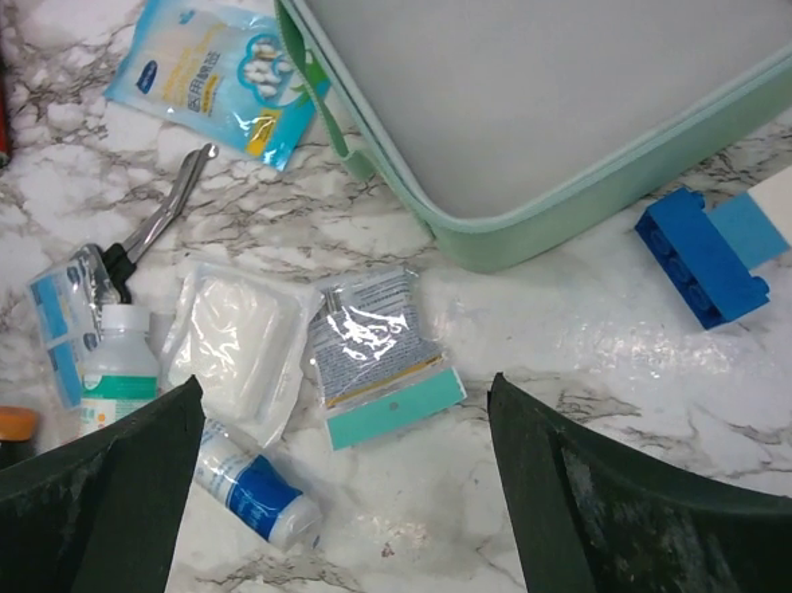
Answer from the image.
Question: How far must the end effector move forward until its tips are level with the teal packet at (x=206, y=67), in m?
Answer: 0.281

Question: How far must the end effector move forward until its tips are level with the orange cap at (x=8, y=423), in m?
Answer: 0.095

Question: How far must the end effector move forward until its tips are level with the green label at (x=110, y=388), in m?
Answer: 0.093

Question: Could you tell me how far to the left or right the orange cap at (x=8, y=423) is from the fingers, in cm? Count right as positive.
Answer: -23.2

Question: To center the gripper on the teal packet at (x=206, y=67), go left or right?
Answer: left

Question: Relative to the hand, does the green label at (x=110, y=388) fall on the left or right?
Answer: left

